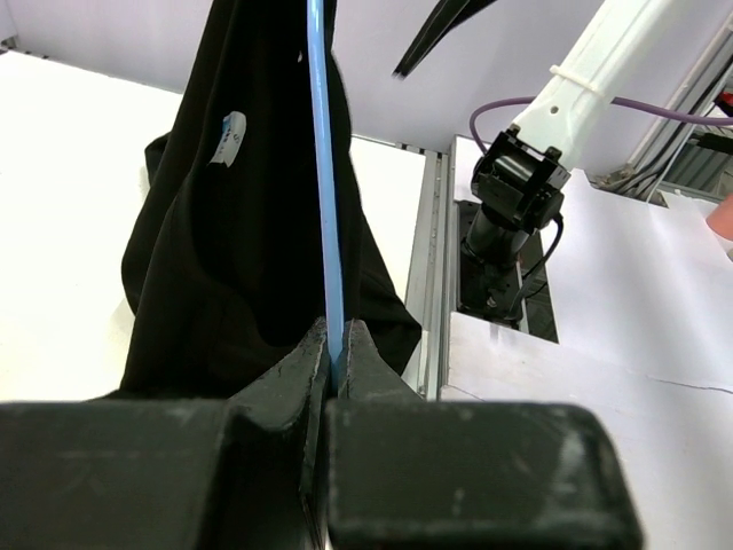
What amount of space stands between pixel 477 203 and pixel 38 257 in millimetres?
506

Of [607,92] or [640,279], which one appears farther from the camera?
[640,279]

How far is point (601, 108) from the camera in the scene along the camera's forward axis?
0.398 m

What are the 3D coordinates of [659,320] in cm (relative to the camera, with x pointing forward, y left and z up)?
(53.0, -35.9, -4.9)

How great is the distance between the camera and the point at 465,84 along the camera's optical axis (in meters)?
0.686

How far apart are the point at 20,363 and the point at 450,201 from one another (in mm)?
499

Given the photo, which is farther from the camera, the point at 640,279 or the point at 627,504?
the point at 640,279

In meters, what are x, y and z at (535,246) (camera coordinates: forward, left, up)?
(0.569, -0.225, 0.041)

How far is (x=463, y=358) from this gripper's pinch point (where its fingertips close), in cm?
30.1

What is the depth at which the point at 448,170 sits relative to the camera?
0.684 m

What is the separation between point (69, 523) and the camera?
2.9cm

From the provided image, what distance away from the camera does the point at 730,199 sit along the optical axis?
2.244 feet

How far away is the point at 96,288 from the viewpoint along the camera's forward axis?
0.406 m

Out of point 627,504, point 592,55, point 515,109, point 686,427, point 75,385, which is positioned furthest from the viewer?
point 515,109

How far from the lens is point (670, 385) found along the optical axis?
0.462m

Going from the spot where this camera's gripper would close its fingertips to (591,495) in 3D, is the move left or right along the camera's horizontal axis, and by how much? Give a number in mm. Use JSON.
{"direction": "right", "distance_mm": 21}

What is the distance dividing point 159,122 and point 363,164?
0.289 m

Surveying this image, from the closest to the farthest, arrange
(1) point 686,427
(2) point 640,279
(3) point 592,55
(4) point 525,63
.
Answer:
1. (3) point 592,55
2. (1) point 686,427
3. (2) point 640,279
4. (4) point 525,63

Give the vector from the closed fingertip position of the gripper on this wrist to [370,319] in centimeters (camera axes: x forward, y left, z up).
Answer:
(27.1, -1.7, -2.0)

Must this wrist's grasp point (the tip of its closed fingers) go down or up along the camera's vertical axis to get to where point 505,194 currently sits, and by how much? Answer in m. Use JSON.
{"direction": "up", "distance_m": 0.100}

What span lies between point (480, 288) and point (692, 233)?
42.8 centimetres

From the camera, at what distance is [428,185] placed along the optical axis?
2.094ft

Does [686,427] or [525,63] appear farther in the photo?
[525,63]

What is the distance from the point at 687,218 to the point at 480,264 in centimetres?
43.8

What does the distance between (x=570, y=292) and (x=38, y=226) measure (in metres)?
0.585

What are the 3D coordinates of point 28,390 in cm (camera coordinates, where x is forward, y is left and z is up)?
(33.1, 24.5, -8.3)

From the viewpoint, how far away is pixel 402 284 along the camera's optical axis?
1.580ft
